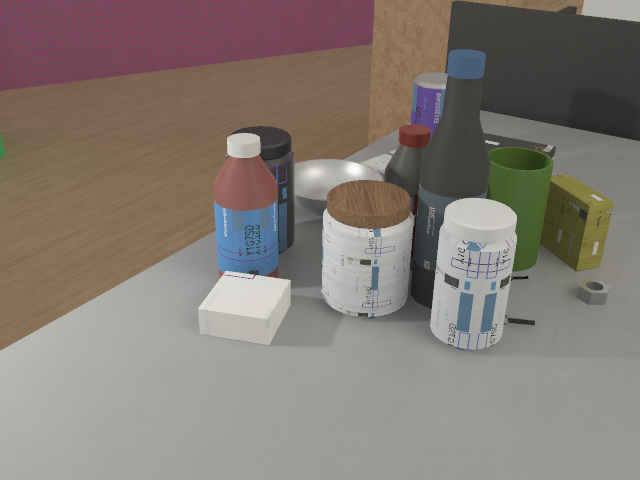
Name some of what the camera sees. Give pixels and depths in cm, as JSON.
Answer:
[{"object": "box", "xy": [245, 307], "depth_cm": 62.1}]

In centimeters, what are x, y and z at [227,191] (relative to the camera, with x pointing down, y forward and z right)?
(-4.4, 65.3, -8.4)

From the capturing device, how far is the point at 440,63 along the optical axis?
2584mm

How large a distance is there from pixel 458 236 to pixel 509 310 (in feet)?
0.46

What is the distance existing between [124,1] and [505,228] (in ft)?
12.79

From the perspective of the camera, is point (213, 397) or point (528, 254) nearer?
point (213, 397)

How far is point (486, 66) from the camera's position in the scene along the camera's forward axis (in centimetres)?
119.4

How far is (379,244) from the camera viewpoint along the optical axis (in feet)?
2.02

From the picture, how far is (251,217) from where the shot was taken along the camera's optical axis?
66.0 centimetres

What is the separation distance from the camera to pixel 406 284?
0.66 m

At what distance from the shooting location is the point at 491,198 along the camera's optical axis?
714mm

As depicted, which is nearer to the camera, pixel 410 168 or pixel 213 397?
pixel 213 397

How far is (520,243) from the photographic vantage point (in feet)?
2.37

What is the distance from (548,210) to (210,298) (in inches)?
14.71

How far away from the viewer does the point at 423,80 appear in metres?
0.92

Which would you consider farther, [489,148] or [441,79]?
[441,79]

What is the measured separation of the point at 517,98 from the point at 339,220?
678 mm

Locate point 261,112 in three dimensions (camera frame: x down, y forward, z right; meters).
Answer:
(-0.638, 3.608, -0.293)
